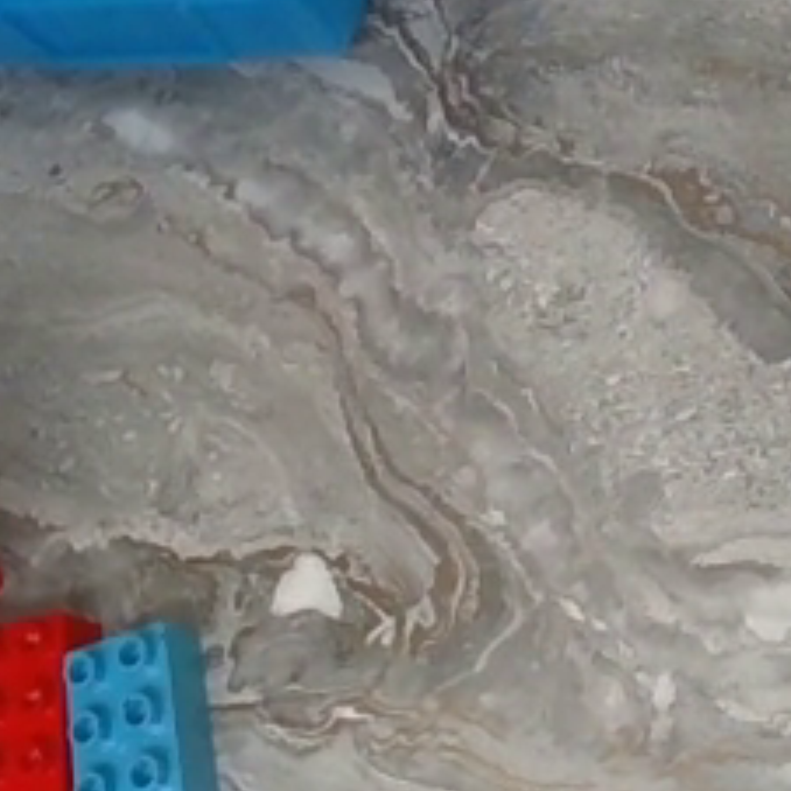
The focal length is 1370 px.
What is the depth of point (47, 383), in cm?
43.7
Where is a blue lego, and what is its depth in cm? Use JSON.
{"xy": [145, 771], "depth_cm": 34.9}
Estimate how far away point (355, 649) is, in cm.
36.7
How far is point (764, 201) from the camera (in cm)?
37.8
